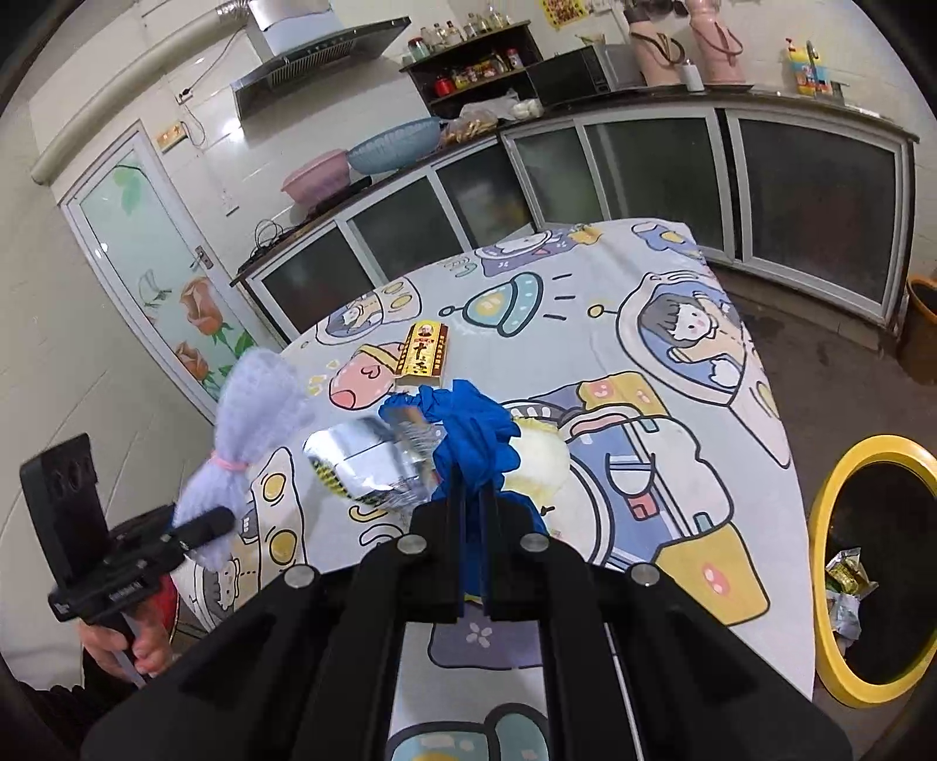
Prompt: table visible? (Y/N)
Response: Y

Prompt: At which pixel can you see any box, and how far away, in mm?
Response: (422, 351), 445 mm

